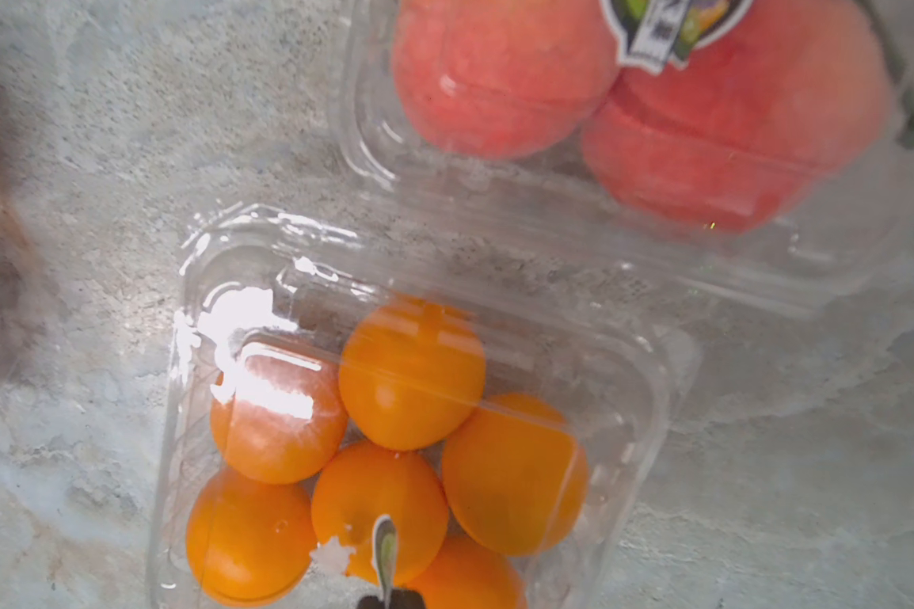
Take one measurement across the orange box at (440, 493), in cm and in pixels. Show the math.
Physical span: about 13.2 cm
Opposite edges: (167, 411), (614, 546)
Span in the image = sqrt((614 - 167)^2 + (546 - 411)^2) = 467 px
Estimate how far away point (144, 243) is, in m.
0.142
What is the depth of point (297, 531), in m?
0.136
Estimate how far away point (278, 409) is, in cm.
13.0
